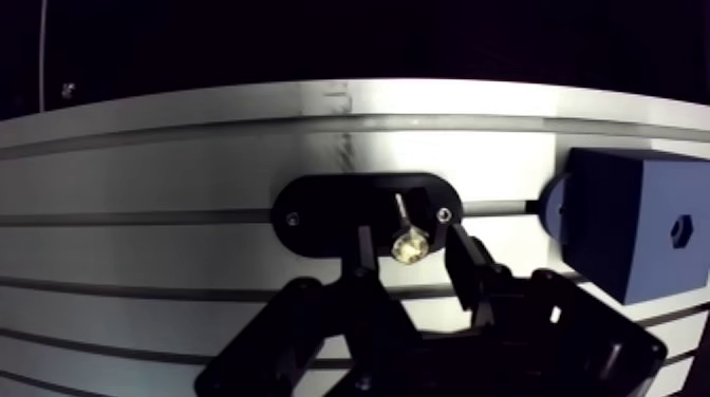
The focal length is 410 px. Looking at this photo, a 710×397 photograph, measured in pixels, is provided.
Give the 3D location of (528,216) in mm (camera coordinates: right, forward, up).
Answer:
(115, 228, -9)

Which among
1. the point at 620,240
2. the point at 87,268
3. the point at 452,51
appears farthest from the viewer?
the point at 87,268

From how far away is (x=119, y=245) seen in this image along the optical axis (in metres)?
0.23

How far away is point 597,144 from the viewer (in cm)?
21.8

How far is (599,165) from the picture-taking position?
0.19 metres

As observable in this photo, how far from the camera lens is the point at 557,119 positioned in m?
0.22

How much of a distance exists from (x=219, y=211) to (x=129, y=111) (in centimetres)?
8.3

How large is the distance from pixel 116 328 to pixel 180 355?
0.05m

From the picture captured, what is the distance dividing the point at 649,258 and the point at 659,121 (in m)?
0.12

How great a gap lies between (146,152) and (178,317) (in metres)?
0.11

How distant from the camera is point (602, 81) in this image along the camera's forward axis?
0.697 feet

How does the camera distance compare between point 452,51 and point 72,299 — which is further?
point 72,299

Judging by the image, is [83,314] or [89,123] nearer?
[89,123]

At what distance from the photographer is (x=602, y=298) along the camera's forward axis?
0.24 meters

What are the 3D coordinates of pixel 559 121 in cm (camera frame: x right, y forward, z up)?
(13.6, 22.2, 5.0)

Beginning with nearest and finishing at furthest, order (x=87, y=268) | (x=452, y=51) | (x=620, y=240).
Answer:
1. (x=620, y=240)
2. (x=452, y=51)
3. (x=87, y=268)

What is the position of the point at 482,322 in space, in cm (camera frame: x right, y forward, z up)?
(4.6, 12.1, -3.9)

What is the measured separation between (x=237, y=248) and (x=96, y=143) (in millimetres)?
115

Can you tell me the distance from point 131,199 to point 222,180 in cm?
6.2

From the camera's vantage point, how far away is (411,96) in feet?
0.70

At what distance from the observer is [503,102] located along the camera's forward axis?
21.3 cm

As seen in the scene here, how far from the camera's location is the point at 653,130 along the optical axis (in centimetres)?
22.0

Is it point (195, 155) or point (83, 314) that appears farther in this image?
point (83, 314)
